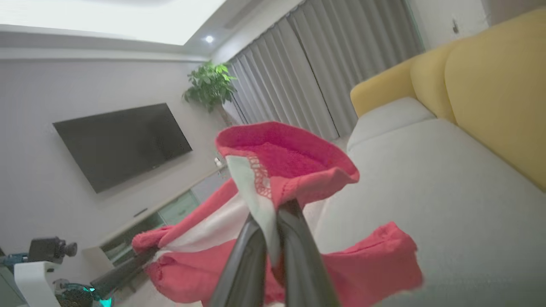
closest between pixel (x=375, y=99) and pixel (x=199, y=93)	pixel (x=375, y=99)
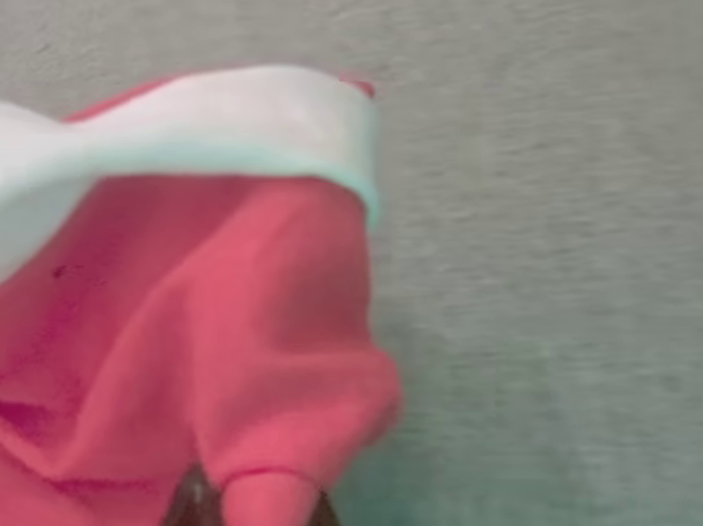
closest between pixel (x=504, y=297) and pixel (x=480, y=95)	pixel (x=504, y=297)
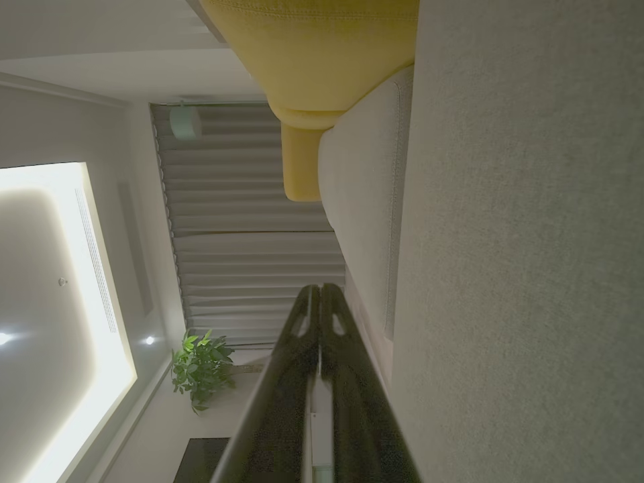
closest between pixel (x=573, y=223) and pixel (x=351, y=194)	pixel (x=573, y=223)
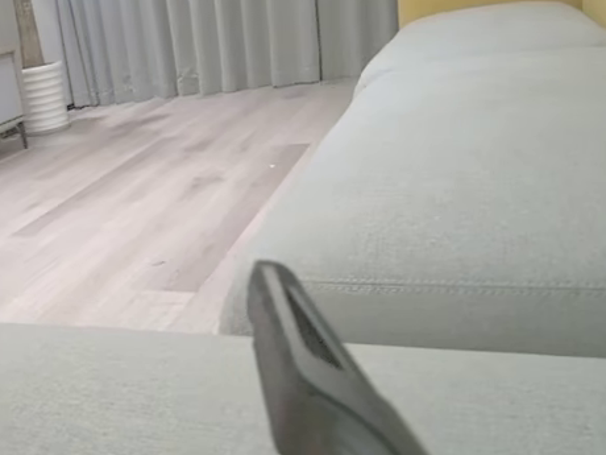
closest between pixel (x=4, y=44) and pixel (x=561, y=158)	pixel (x=561, y=158)
